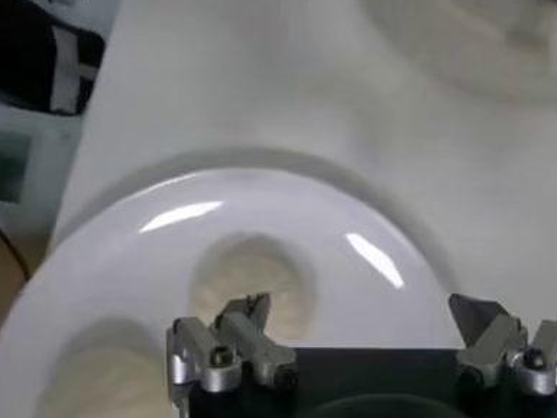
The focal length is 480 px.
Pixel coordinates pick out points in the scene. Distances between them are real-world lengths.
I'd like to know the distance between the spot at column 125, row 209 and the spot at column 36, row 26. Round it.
about 67 cm

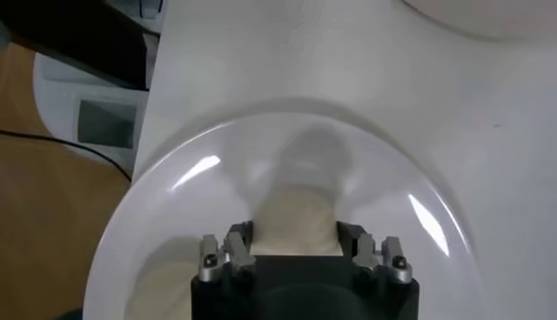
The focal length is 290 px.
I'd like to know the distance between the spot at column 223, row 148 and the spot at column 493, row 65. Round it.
about 27 cm

